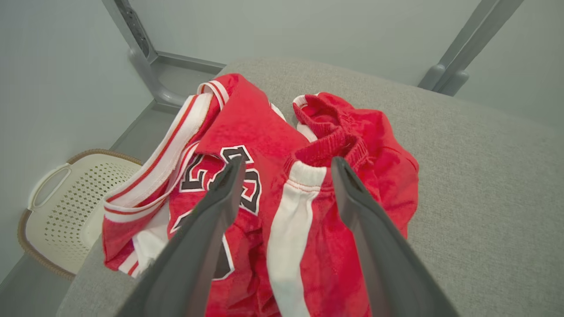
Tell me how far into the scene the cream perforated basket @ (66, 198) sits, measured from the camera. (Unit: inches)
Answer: ~19.5 inches
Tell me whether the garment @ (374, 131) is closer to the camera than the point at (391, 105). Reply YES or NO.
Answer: YES
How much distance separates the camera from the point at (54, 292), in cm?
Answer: ~45.1 centimeters
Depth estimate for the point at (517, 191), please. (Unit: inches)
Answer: ~9.5 inches
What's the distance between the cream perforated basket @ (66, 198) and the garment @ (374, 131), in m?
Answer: ~0.690 meters
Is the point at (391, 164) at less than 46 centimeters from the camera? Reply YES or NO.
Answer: YES
